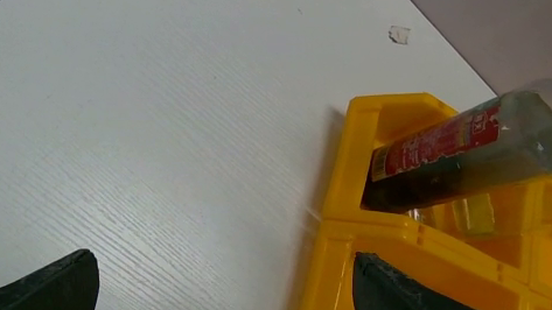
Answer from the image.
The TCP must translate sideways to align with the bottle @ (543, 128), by 19.5 centimeters right.
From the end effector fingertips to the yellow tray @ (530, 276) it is 34.9 centimeters.
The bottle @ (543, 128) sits 28.5 centimeters from the camera.
